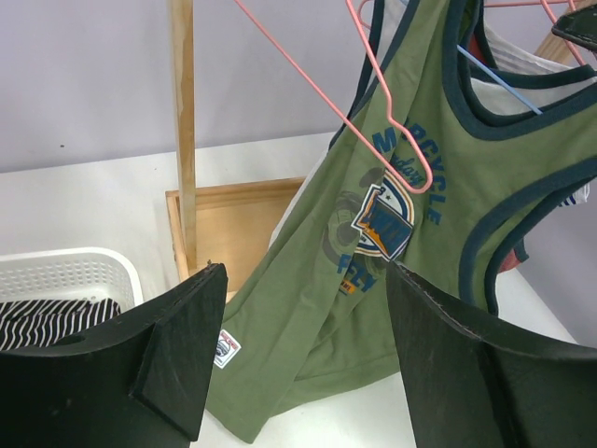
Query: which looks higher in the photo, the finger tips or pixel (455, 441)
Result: the finger tips
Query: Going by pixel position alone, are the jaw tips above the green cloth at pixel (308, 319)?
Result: yes
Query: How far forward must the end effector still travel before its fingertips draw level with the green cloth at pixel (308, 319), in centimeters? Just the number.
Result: 14.3
